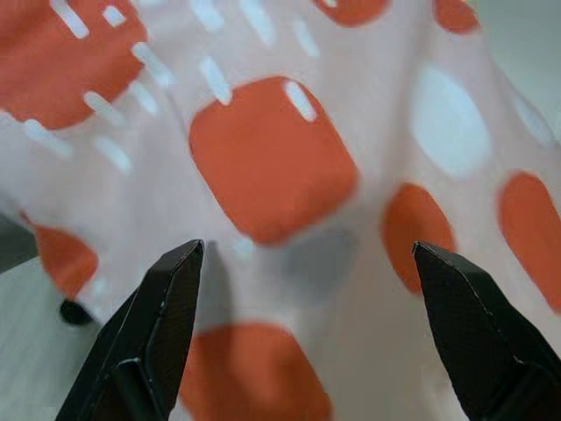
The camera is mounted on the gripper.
Guess how far point column 424, row 55 is from the lens. Say it as you would aloud.
fifteen centimetres
Depth of point column 74, row 214 from the viewer? Say it as you would aloud.
thirteen centimetres
Give me the depth of point column 252, row 317. Say it as you would aloud.
twelve centimetres
How much distance lies between point column 140, row 96 and point column 205, row 16, point to point? Say it as you would aloud.
four centimetres
Estimate how far from the lens point column 140, row 96 is. Say it as you would aloud.
twelve centimetres
Point column 538, row 145 is how far from the camera? Say it as you would aloud.
seventeen centimetres
